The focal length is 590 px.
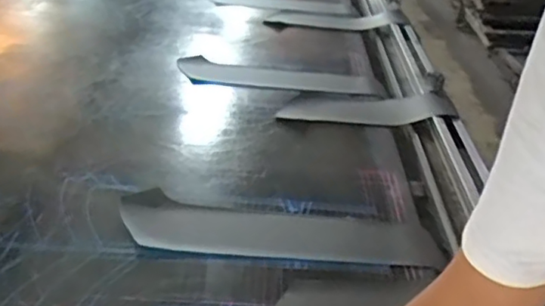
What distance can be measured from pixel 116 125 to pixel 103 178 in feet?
0.63

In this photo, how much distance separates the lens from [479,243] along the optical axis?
0.35 meters

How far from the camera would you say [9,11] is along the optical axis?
1404 mm

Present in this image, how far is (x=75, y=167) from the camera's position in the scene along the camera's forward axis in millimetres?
881

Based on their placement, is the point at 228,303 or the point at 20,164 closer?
the point at 228,303

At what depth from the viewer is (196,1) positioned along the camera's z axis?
170.0 cm

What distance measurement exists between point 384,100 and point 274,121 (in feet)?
0.80

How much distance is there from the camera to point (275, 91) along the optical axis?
3.869 ft

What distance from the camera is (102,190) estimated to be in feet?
2.72

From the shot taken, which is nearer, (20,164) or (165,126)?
(20,164)

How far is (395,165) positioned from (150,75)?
1.834 ft

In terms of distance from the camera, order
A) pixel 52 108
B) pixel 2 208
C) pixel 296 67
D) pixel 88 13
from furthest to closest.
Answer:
1. pixel 88 13
2. pixel 296 67
3. pixel 52 108
4. pixel 2 208

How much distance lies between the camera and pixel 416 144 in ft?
3.41

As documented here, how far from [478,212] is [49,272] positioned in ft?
1.72

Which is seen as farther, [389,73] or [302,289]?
[389,73]

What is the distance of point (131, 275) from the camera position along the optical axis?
70.0 centimetres

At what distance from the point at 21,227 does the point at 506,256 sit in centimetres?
61.6

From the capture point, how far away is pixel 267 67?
128.7 cm

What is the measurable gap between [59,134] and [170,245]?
34.2cm

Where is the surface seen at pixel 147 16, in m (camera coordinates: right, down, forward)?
(-0.332, -0.362, 1.556)

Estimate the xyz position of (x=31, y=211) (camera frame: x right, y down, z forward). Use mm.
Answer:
(-315, 77, 781)

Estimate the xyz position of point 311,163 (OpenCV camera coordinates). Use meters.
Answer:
(0.062, 0.017, 0.939)

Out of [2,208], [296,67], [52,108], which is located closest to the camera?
[2,208]
